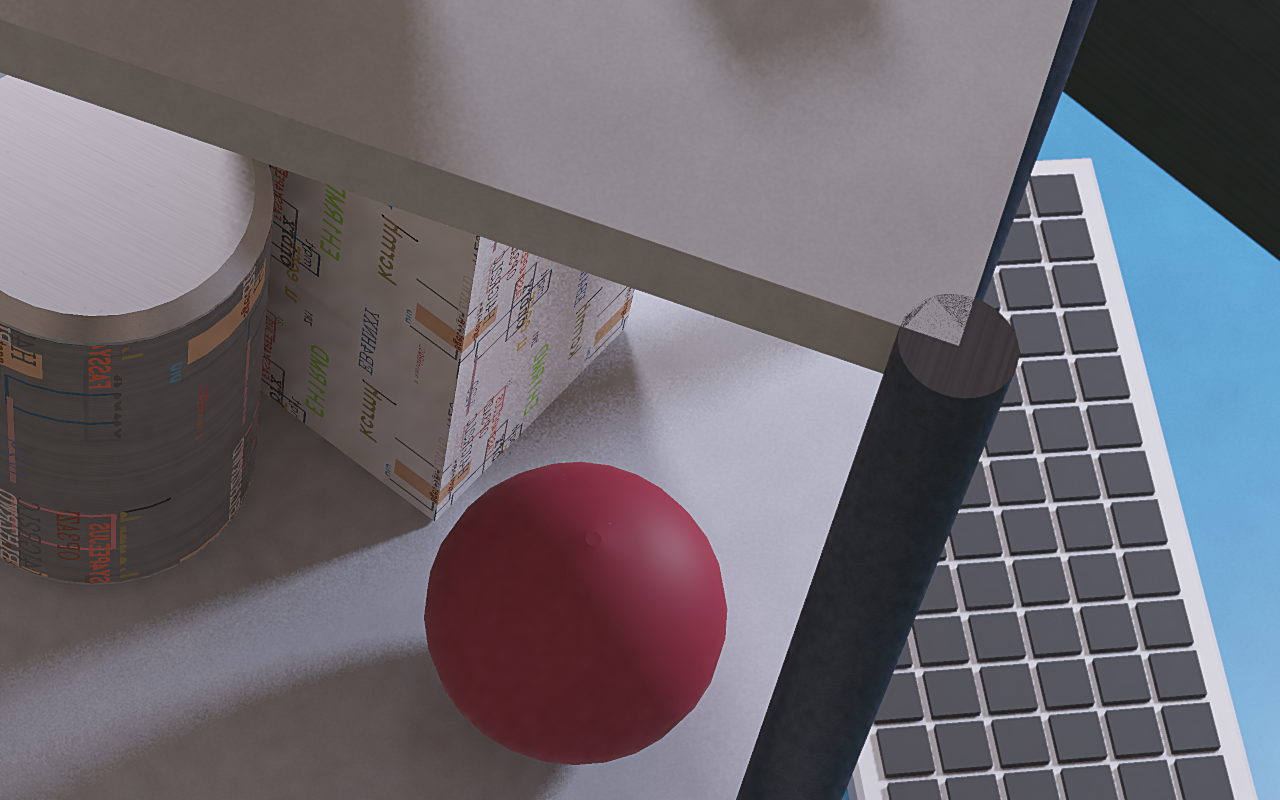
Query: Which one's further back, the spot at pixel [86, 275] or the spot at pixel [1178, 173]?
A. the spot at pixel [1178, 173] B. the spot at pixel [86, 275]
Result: A
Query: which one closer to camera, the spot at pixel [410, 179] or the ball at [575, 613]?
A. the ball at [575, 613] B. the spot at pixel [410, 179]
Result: B
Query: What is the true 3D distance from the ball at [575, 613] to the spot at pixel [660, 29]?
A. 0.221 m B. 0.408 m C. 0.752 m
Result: A
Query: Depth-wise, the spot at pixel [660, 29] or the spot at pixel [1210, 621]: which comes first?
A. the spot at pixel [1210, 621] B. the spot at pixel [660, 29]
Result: B
